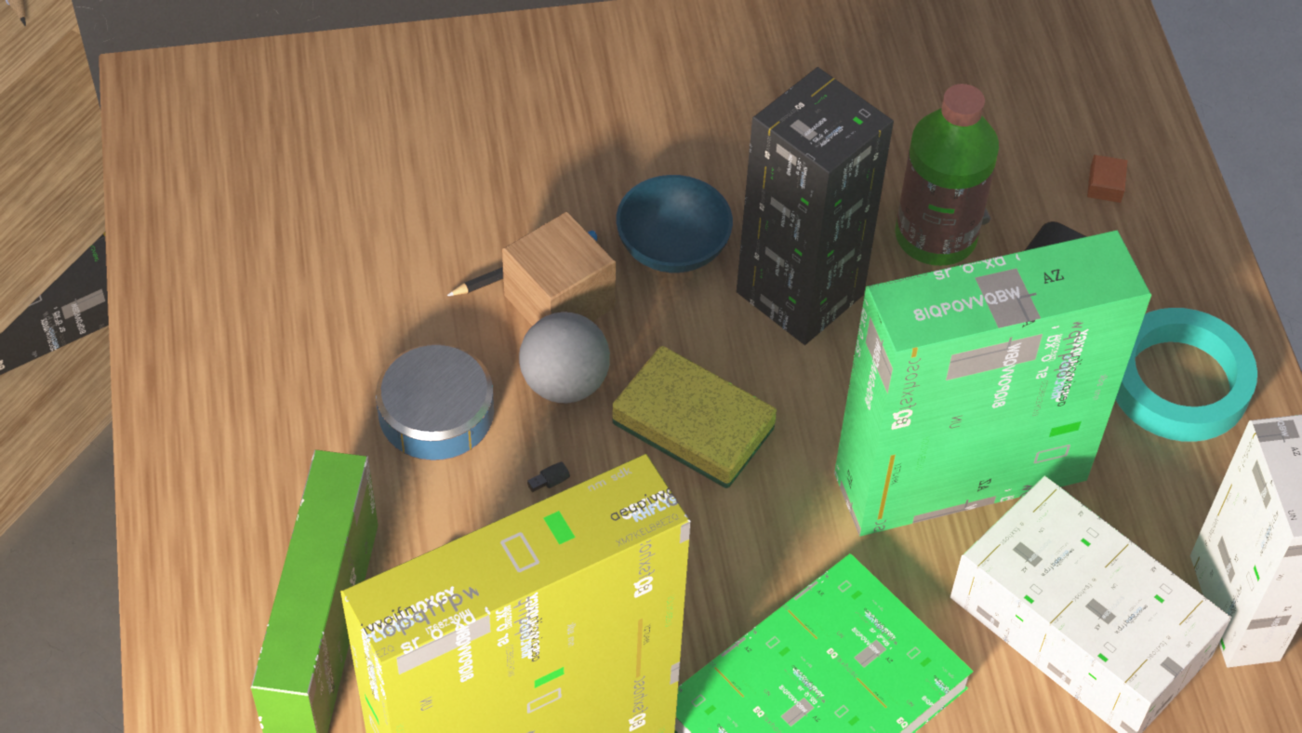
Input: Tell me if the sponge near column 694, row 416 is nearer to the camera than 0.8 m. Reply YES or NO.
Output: NO.
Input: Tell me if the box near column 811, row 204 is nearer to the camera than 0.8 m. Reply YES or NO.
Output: NO.
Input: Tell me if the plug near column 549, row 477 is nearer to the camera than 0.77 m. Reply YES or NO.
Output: NO.
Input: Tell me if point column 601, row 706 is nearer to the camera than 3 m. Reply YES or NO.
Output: YES.
